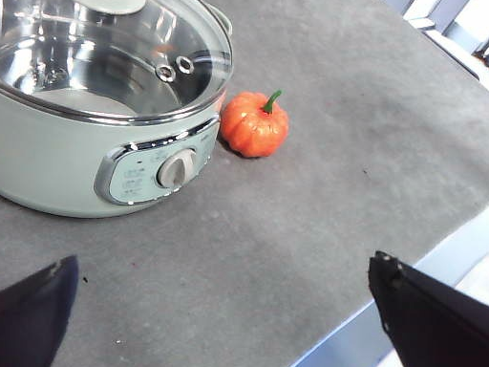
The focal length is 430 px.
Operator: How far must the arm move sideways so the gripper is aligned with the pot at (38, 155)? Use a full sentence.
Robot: Centering the tool tip on the pot at (38, 155) calls for a sideways translation of 0.139 m to the left.
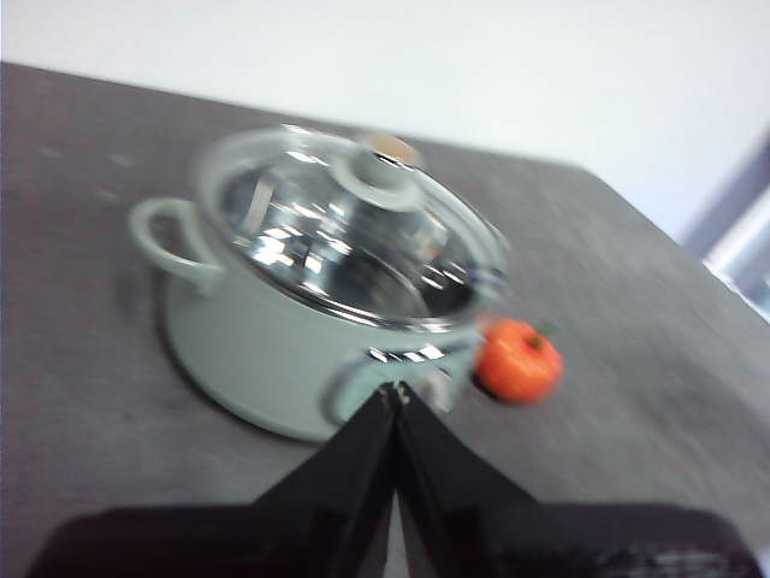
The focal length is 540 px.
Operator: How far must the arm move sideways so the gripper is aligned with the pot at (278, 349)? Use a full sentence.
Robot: Centering the tool tip on the pot at (278, 349) calls for a sideways translation of 0.072 m to the left.
